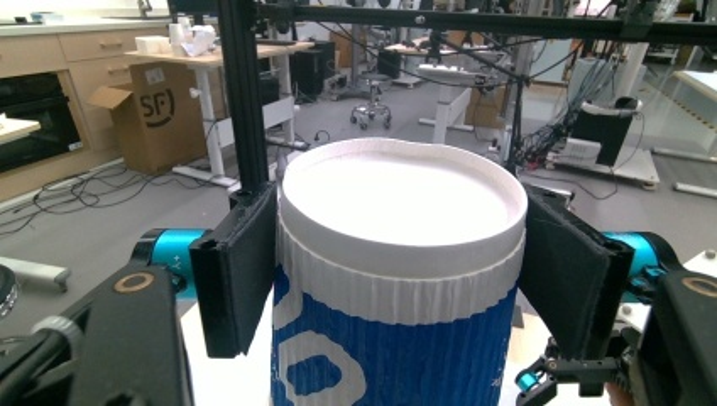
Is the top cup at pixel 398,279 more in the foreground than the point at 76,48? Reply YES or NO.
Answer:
YES
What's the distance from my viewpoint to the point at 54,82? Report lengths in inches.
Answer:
81.5 inches, roughly.
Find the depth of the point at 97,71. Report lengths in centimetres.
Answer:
I'd estimate 224.2 centimetres.
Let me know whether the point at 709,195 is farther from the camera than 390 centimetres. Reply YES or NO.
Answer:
NO
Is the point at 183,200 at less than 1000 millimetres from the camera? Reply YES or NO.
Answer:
NO
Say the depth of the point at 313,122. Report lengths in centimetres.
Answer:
Approximately 330.7 centimetres.
